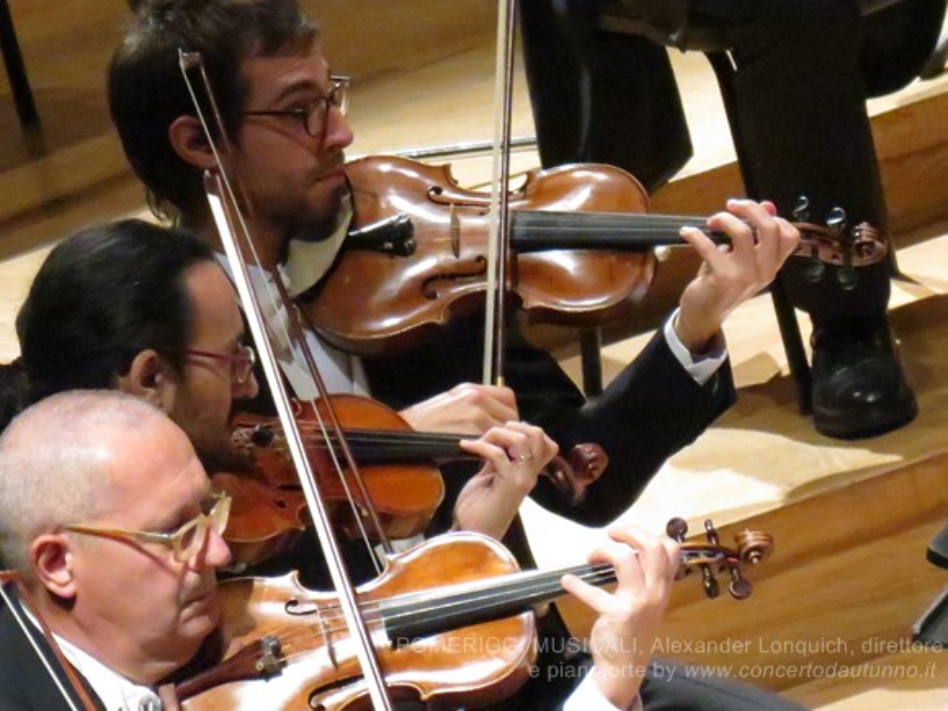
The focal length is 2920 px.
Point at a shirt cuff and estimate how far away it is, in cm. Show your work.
Pixel: (703, 360)
Edges: (666, 330), (716, 370)
Span in pixels = √((716 − 666)² + (370 − 330)²) = 64 px
Real span ≈ 6.8 cm
Distance = focal length × real span ÷ span in pixels = 2920 × 6.8 ÷ 64 = 310.2 cm
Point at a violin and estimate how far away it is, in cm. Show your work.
Pixel: (546, 245)
Edges: (330, 270), (870, 226)
Span in pixels = √((870 − 330)² + (270 − 226)²) = 542 px
Real span ≈ 57.9 cm
Distance = focal length × real span ÷ span in pixels = 2920 × 57.9 ÷ 542 = 311.9 cm
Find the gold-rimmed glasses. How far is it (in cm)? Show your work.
Pixel: (180, 536)
Edges: (64, 530), (226, 523)
Span in pixels = √((226 − 64)² + (530 − 523)²) = 162 px
Real span ≈ 14.5 cm
Distance = focal length × real span ÷ span in pixels = 2920 × 14.5 ÷ 162 = 261.4 cm
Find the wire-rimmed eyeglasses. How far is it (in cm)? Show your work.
Pixel: (234, 358)
Edges: (187, 350), (252, 366)
Span in pixels = √((252 − 187)² + (366 − 350)²) = 67 px
Real span ≈ 6.6 cm
Distance = focal length × real span ÷ span in pixels = 2920 × 6.6 ÷ 67 = 287.6 cm
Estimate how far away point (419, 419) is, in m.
2.970
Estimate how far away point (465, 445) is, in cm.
287.4
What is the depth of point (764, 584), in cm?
341.7
